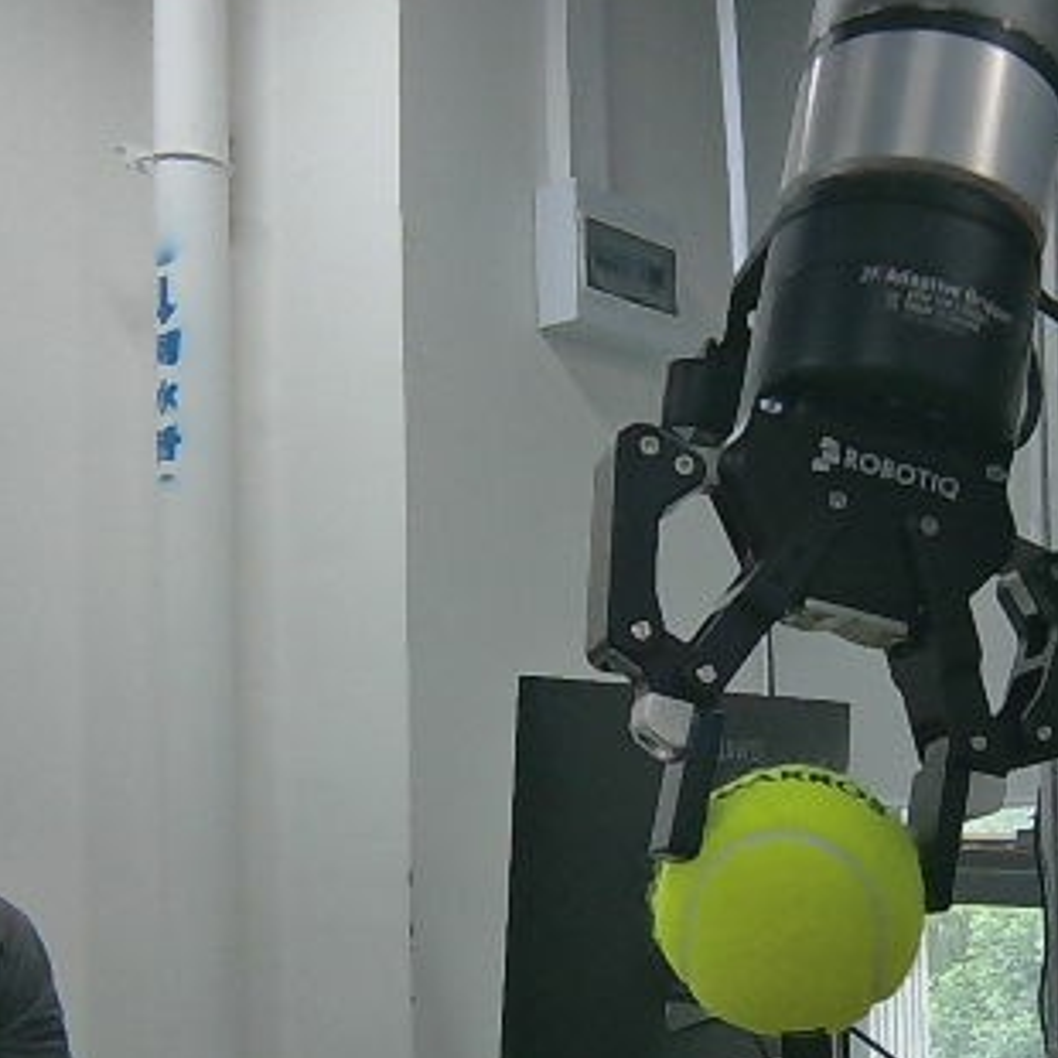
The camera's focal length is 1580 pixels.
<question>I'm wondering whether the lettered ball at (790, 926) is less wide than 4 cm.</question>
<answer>No.</answer>
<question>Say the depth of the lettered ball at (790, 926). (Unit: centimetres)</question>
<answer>About 34.3 cm.</answer>
